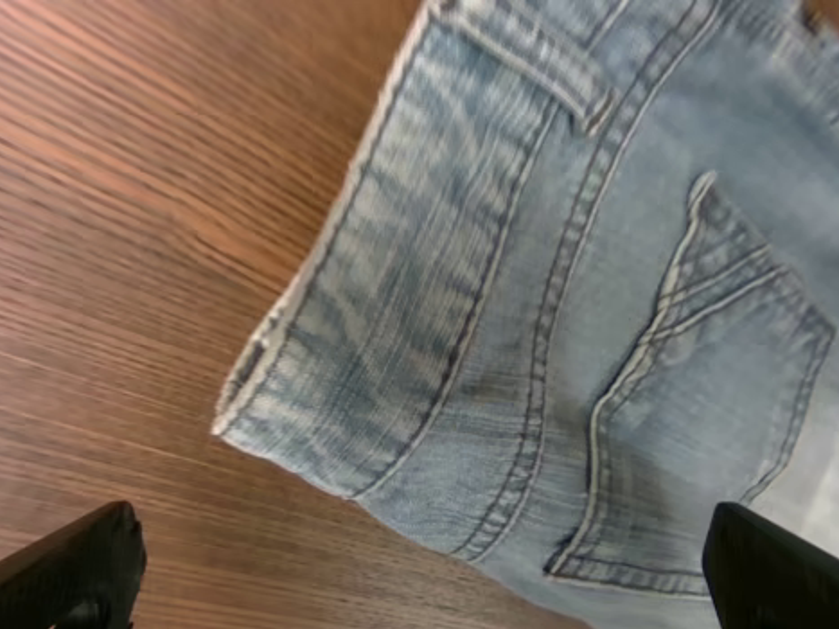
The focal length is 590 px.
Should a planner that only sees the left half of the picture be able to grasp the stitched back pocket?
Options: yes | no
no

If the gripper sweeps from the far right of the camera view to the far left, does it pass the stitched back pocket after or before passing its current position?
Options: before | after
before

